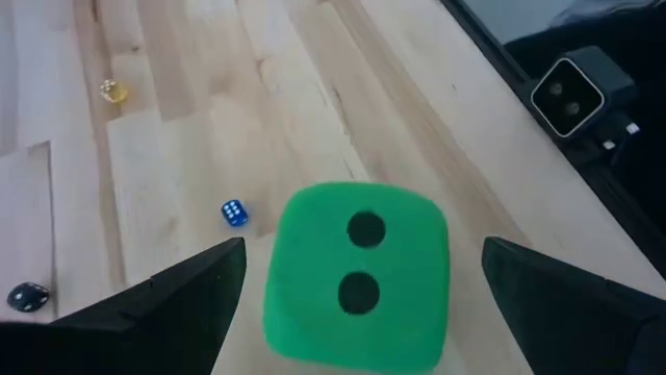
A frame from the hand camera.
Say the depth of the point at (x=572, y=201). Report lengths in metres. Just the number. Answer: 0.235
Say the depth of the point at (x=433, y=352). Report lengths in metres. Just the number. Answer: 0.132
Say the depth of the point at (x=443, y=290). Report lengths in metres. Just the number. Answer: 0.137
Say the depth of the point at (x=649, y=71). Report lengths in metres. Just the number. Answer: 0.274
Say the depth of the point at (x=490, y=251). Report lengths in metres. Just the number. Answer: 0.105
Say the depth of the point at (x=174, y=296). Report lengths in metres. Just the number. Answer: 0.068
